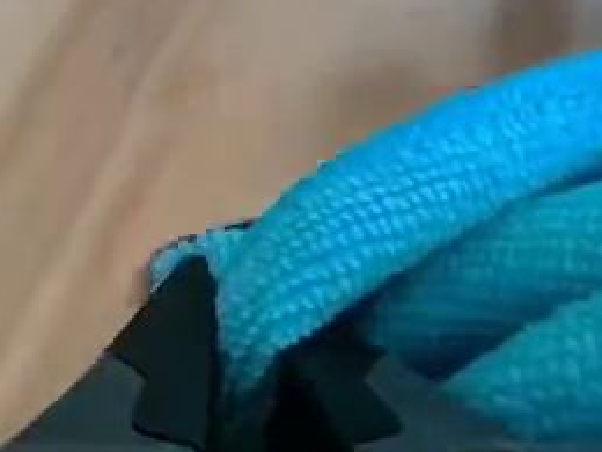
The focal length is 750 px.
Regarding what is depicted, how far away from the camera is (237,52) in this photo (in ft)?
0.630

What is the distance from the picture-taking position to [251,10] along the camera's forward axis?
0.203 m

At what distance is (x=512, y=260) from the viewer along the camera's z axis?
94mm

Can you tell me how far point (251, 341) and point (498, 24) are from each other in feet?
0.414

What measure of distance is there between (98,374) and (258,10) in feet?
0.496

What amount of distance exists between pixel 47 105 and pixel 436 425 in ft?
0.512

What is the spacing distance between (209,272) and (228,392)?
21 mm

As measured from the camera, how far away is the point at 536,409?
82 mm

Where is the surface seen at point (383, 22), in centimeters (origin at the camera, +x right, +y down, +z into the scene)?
(1.9, -5.0, 18.9)

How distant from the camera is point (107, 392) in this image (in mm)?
66

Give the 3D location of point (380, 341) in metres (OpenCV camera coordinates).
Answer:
(0.009, 0.013, 0.092)

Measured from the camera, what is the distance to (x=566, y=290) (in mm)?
95

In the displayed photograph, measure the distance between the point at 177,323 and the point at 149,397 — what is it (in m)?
0.017

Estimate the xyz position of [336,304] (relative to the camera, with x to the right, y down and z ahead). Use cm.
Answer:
(0.3, 0.8, 8.3)

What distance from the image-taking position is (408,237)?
3.50 inches

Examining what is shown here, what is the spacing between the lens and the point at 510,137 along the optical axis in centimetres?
9.8

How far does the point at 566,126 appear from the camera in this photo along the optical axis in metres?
0.102
